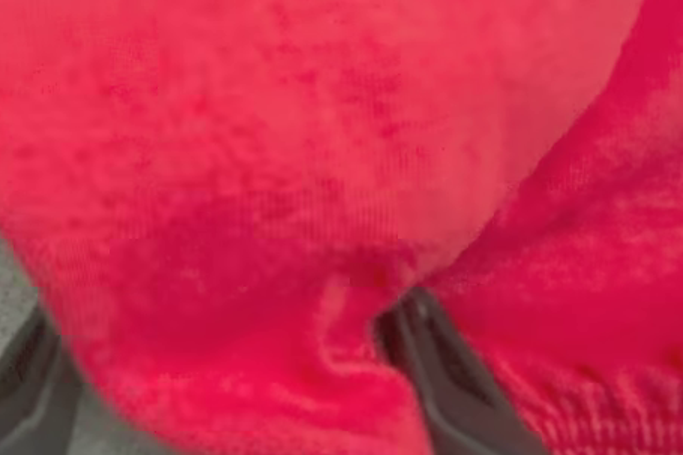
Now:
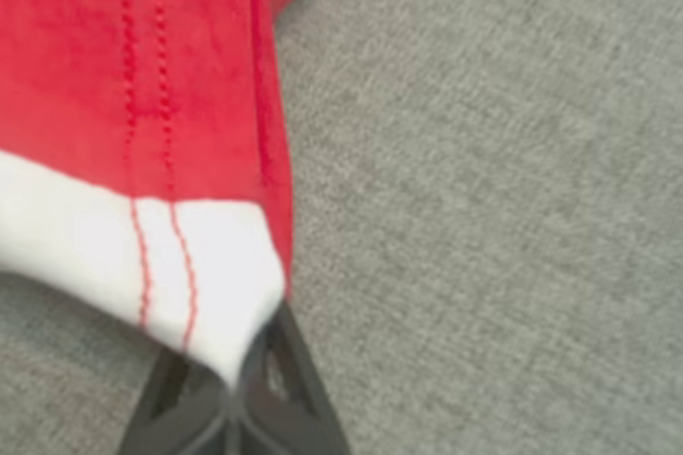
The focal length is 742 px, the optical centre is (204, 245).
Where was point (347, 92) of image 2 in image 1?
out of view
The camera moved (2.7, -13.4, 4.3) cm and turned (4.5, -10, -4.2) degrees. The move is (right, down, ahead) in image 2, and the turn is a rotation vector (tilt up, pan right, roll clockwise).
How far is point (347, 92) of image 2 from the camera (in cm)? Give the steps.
Same point in image 1: out of view, so can't triangulate
Depth by eye ≈ 10.9 cm
